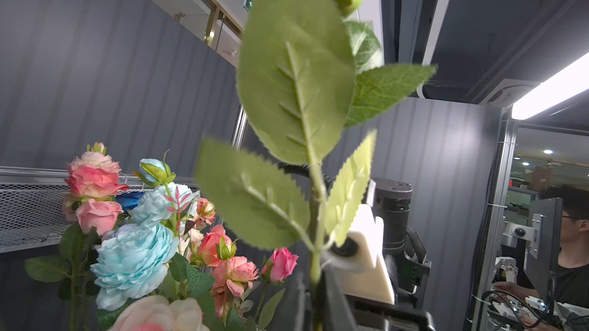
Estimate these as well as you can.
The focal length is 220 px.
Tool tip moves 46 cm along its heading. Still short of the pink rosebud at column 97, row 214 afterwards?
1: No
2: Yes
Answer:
1
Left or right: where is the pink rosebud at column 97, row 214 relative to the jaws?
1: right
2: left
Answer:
2
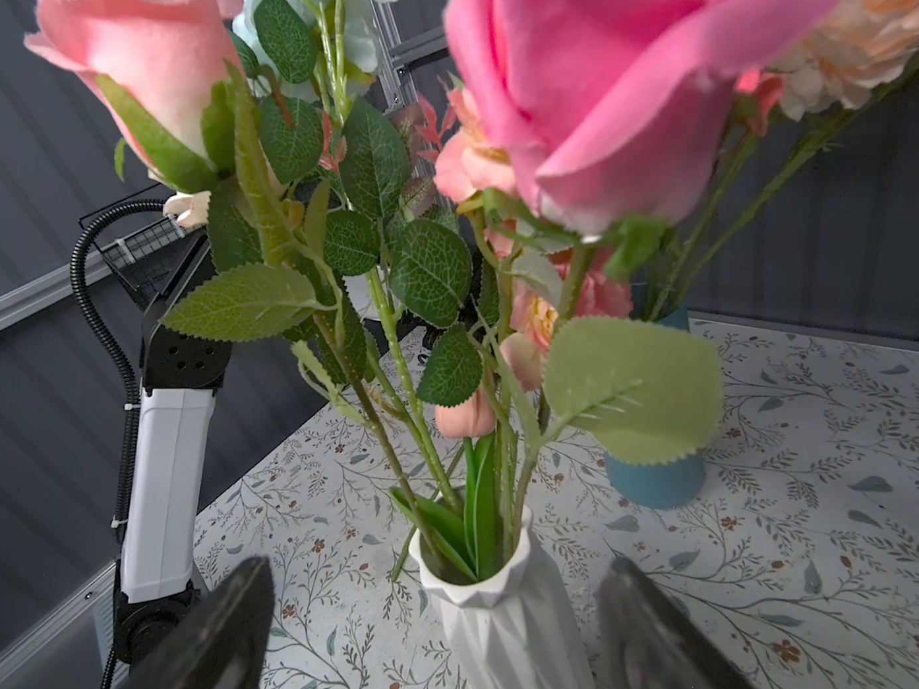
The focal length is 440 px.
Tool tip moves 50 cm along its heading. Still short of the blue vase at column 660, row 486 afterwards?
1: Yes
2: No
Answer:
2
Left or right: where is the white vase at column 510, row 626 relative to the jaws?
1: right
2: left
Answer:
1
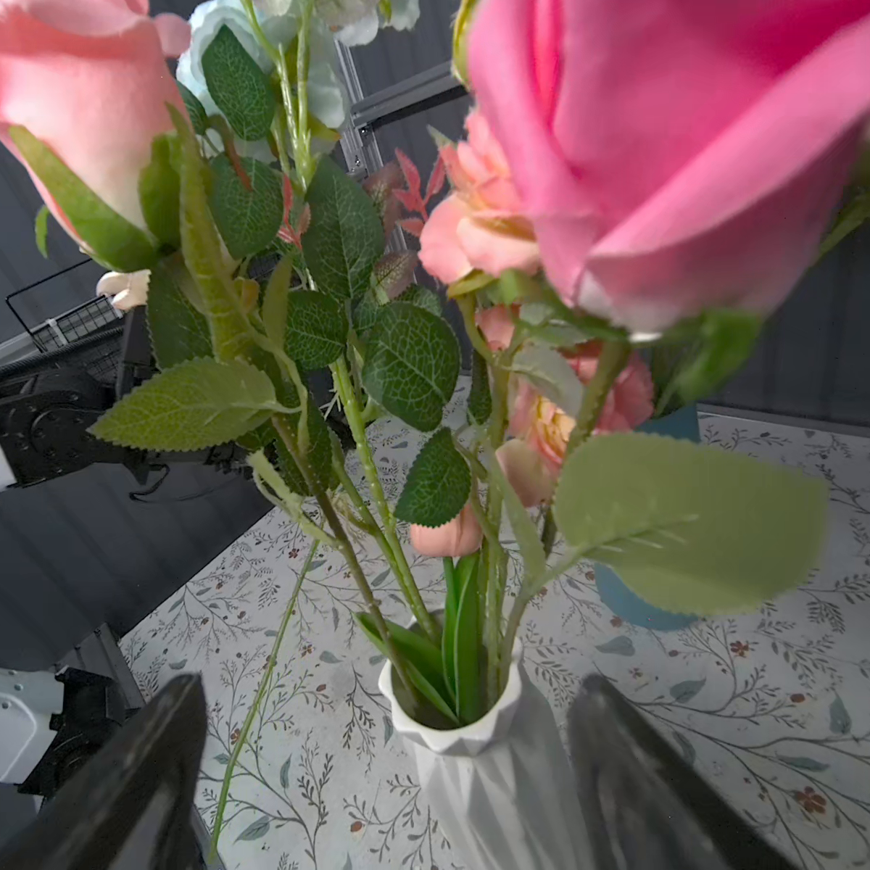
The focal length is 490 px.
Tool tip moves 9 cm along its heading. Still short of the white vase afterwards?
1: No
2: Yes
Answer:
1
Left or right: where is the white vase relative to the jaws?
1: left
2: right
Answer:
2
